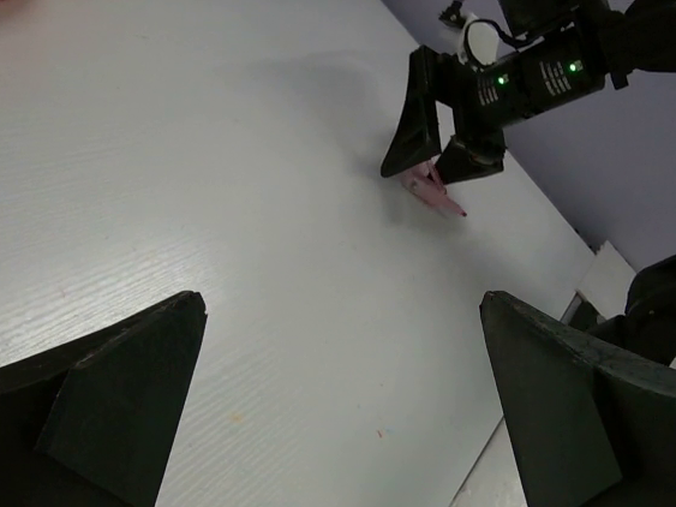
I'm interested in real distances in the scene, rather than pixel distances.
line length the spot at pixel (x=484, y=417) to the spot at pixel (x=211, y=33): 17.5 in
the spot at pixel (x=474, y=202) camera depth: 22.5 in
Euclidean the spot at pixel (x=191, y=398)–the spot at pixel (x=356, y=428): 4.5 in
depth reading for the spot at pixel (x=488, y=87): 15.8 in
